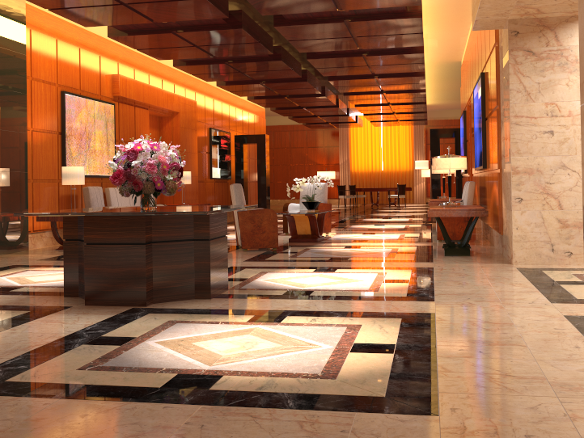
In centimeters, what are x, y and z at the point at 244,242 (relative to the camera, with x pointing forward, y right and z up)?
(1009, -66, -32)

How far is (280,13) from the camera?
964 centimetres

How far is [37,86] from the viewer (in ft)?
36.8

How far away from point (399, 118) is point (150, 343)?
22.5 m

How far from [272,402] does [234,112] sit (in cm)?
1998

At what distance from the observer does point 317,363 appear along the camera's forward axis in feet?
12.4

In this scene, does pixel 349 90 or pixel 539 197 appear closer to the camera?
pixel 539 197

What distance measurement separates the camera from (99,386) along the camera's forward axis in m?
3.41

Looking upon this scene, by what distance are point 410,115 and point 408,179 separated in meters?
7.70

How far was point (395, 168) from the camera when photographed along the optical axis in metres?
32.4

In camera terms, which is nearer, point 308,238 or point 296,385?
point 296,385

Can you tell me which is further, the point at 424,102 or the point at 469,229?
the point at 424,102

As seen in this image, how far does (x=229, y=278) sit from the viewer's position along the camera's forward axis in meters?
7.26

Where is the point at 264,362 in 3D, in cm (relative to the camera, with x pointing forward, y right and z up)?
(382, -14, -75)

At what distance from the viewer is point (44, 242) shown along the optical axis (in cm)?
1155

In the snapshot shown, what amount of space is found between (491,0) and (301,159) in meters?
26.4

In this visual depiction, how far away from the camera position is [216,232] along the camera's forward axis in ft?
20.0

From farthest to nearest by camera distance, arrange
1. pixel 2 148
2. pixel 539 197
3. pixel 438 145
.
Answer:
pixel 438 145 > pixel 2 148 > pixel 539 197

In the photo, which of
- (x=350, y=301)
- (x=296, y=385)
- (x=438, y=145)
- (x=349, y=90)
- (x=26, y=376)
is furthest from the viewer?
(x=438, y=145)

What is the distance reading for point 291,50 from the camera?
17.0 meters

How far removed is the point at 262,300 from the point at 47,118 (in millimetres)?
7150

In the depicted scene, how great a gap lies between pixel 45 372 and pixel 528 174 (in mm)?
5889

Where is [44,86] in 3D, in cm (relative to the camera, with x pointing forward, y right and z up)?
(1141, -399, 213)
